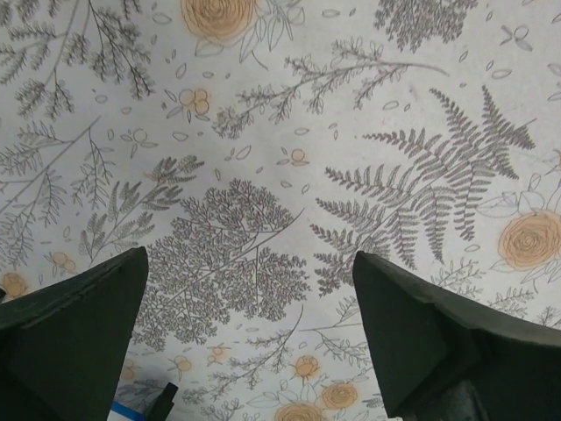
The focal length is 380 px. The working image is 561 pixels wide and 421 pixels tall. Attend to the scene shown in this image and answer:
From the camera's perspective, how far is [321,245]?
247 millimetres

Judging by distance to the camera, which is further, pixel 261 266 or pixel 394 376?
pixel 261 266

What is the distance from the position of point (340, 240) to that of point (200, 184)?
9.6cm

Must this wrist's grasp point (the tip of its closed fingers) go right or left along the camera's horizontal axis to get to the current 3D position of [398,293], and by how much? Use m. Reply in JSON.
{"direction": "right", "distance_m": 0.045}

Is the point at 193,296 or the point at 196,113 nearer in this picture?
the point at 196,113

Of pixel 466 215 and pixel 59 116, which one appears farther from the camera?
pixel 466 215

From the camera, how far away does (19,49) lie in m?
0.199

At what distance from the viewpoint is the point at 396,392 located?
107 millimetres

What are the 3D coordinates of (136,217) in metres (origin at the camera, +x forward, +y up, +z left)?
(0.236, -0.004, 0.093)

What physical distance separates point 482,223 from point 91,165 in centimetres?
24.6

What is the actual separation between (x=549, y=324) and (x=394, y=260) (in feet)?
0.403

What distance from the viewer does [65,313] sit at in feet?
0.286

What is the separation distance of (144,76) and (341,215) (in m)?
0.142

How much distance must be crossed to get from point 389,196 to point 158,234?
5.84 inches

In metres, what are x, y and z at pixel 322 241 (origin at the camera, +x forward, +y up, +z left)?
(0.246, -0.020, -0.026)

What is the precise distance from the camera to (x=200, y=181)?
0.229 m

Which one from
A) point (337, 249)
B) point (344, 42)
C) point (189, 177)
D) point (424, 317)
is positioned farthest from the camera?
point (337, 249)

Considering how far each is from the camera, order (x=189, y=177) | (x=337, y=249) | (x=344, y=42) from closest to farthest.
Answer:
(x=344, y=42)
(x=189, y=177)
(x=337, y=249)

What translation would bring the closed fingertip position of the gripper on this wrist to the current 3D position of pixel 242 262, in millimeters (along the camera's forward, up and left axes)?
(102, -14, 13)

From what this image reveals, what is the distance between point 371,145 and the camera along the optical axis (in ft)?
0.736

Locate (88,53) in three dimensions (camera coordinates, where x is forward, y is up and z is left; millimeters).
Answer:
(201, 87, 107)

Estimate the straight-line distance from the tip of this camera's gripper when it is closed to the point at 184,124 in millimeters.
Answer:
107

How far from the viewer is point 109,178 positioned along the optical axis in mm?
227

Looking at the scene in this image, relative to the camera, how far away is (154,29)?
19.8 centimetres

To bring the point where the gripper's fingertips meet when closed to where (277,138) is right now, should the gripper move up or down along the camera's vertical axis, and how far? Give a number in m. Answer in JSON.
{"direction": "up", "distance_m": 0.062}

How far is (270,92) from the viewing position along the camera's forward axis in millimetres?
212

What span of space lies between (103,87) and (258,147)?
94 millimetres
